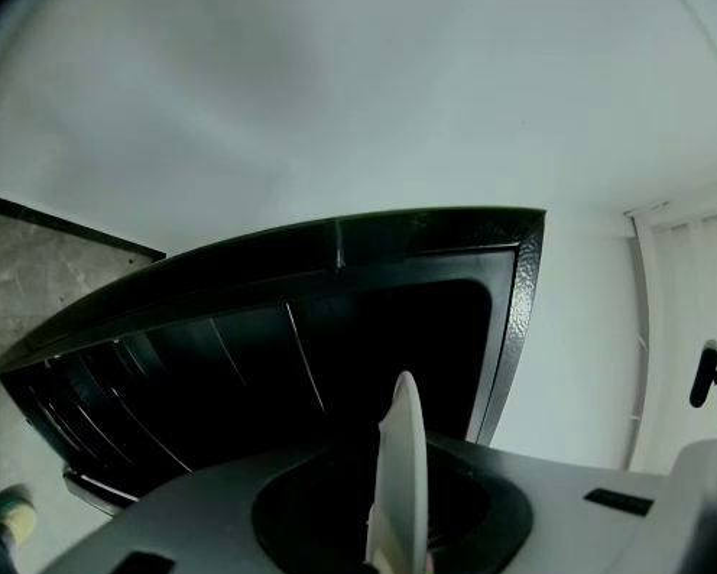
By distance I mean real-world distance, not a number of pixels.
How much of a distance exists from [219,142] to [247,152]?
0.068 meters

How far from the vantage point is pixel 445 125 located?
16.41 inches

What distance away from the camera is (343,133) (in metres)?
0.430

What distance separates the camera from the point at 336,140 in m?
0.435

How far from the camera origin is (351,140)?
436mm

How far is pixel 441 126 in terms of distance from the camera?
41.9 cm

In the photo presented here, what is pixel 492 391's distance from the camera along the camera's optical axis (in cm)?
13.7

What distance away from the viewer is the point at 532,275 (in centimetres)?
11.1

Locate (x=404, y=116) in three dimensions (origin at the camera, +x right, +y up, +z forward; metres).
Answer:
(0.086, 0.365, 0.403)

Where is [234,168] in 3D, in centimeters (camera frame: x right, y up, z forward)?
(-28.3, 27.3, 45.0)

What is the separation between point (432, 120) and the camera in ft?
1.344

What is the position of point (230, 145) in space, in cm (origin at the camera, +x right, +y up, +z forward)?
(-28.2, 31.4, 41.7)

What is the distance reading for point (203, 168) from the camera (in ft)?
1.459
